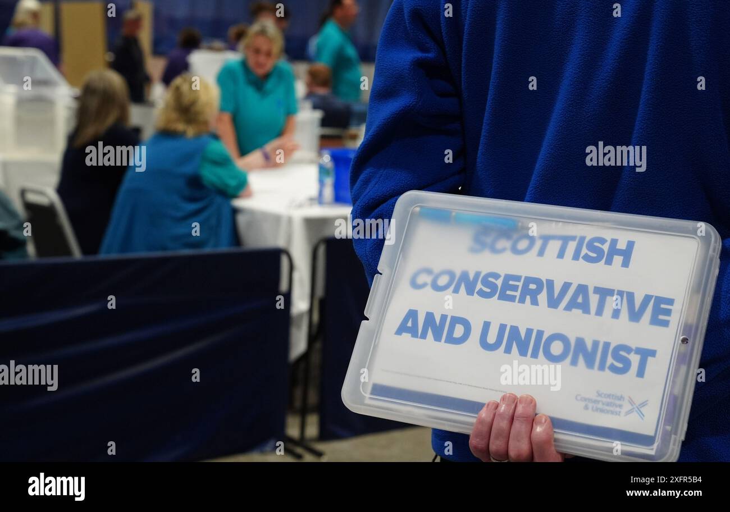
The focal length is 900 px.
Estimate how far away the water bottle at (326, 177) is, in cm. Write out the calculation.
Edge pixels: (326, 150), (326, 204)
Physical size ≈ 22.7 cm
Size in pixels = 204 - 150 = 54 px
Depth = focal length · physical size / size in pixels = 900 · 22.7 / 54 = 378.3 cm
